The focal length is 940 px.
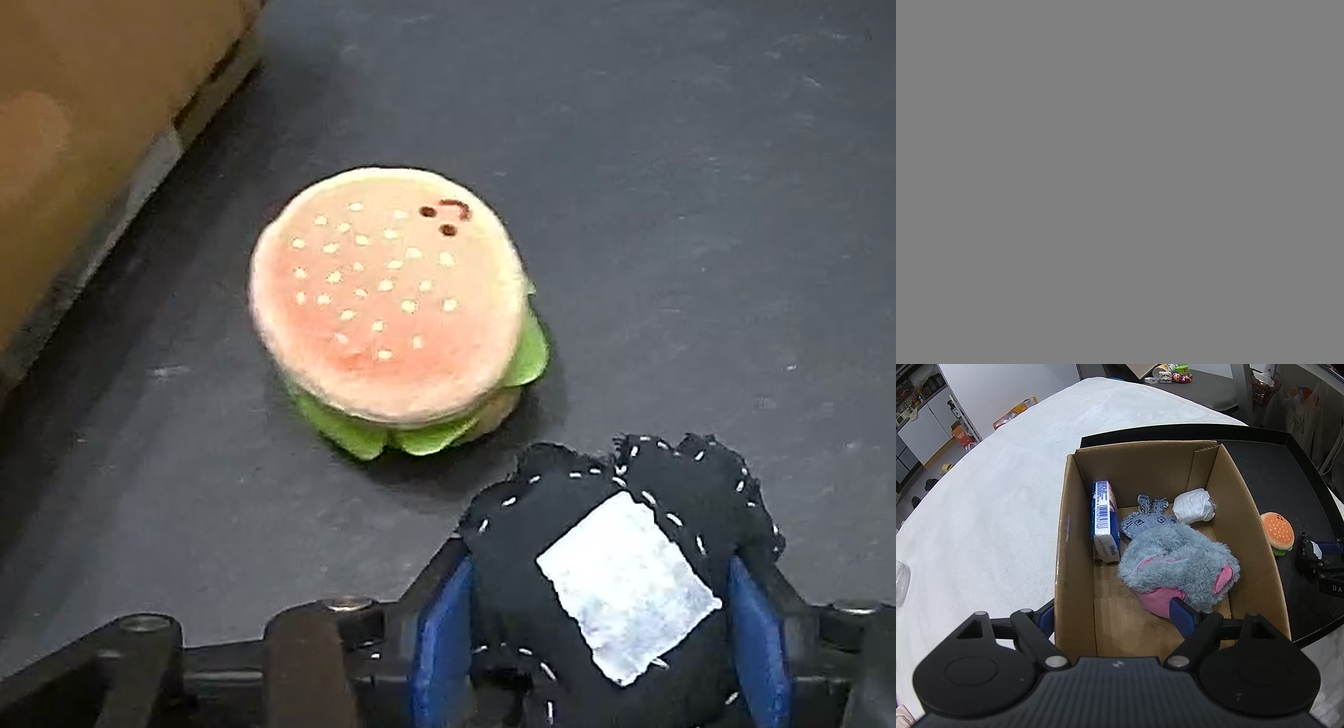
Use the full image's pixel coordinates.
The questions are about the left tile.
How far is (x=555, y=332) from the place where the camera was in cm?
19.4

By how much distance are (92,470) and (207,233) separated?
0.064m

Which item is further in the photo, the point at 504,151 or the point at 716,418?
the point at 504,151

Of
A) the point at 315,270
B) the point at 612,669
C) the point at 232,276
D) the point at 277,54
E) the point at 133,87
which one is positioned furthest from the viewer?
the point at 277,54

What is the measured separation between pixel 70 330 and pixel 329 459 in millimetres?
78

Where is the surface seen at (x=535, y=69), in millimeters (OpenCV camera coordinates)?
(21, -76, 233)

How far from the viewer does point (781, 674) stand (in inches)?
3.61

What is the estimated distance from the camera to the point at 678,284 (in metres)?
0.195

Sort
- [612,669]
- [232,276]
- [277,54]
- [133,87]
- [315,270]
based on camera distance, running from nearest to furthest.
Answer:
[612,669]
[315,270]
[133,87]
[232,276]
[277,54]

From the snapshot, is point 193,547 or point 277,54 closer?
point 193,547

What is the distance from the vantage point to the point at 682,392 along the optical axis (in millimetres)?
182

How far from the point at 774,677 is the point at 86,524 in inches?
5.79

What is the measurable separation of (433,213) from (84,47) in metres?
0.083

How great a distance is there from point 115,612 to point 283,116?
0.132m

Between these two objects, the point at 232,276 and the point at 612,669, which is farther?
the point at 232,276

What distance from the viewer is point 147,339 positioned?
0.687 ft

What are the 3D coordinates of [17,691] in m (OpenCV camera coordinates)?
(-0.043, 0.031, 0.080)

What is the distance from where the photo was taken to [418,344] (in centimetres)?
16.4

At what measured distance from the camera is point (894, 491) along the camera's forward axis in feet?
0.541

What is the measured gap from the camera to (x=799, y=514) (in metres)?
0.166

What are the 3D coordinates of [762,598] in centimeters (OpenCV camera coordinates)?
(3.7, 2.9, 10.6)

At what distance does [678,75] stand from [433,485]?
0.122 metres

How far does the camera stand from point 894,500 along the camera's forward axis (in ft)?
0.539
